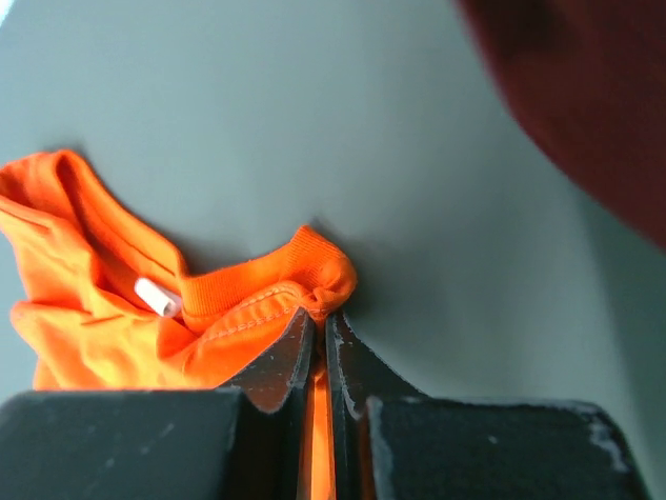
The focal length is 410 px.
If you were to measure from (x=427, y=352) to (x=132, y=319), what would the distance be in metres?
0.138

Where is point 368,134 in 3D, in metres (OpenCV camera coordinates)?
(0.011, -0.037, 0.131)

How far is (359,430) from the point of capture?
4.0cm

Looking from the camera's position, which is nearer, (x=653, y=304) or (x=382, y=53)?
(x=653, y=304)

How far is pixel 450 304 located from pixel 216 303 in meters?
0.094

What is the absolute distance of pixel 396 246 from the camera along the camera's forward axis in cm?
13.4

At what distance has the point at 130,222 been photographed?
0.657ft

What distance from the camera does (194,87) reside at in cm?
16.8

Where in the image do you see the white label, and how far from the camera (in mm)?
[156,296], 188 mm

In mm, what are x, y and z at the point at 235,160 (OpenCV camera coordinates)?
(-39, -35, 164)

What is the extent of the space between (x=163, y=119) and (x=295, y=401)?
15.6 centimetres

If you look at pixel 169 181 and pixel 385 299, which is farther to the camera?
pixel 169 181

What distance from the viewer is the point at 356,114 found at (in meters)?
0.132

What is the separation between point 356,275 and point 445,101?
6.1cm

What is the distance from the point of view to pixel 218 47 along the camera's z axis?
0.514 feet

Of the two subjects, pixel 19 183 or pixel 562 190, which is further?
pixel 19 183

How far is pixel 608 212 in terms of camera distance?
0.102m

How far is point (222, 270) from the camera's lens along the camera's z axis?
0.167 meters
